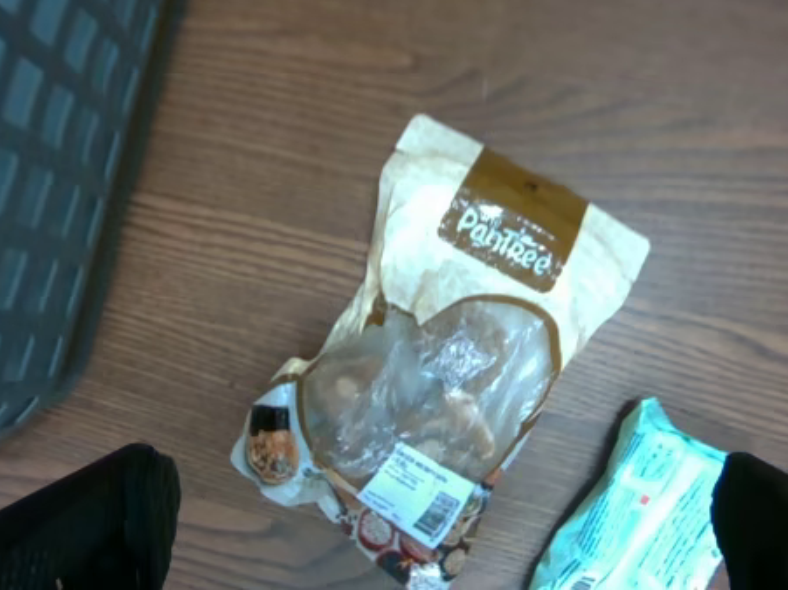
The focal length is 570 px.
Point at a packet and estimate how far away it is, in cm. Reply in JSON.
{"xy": [390, 423], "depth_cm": 27.8}
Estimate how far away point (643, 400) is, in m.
0.300
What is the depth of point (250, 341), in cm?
32.5
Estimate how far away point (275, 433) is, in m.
0.281
